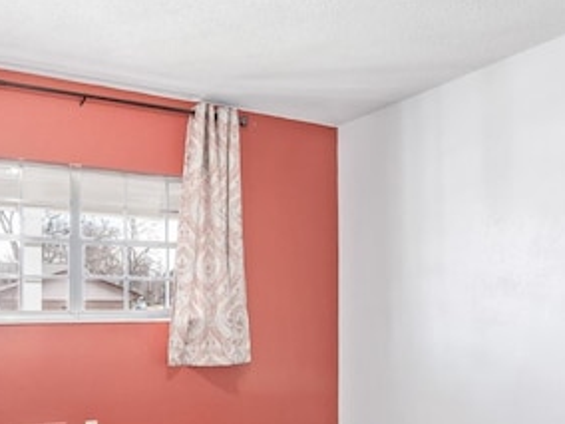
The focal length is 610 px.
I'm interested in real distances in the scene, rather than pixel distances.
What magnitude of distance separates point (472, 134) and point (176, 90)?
181 cm

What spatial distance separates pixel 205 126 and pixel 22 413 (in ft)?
6.91

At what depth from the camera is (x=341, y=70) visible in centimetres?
372

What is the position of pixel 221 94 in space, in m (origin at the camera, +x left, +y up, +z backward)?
(0.41, 0.74, -4.06)

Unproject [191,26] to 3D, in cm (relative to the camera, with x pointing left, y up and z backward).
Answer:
(45, 89, -308)

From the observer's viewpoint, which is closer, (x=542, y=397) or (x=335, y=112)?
(x=542, y=397)

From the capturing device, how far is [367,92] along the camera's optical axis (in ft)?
13.5

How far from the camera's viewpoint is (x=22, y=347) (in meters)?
3.29

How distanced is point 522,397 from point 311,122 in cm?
239

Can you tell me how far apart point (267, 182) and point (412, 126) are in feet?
3.37

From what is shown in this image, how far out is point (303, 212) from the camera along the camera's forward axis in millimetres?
4580

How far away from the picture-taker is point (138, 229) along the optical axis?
3.89 metres

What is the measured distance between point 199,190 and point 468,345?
1.88 m

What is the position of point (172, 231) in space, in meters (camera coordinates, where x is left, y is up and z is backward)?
(0.74, -0.14, -4.02)

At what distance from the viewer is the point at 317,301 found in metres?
4.55

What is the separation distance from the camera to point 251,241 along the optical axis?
4280 mm

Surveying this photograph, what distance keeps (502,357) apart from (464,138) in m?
1.29

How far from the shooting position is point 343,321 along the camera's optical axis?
4.60m

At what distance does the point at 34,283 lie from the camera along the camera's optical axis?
3.46m

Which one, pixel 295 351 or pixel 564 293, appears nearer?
pixel 564 293
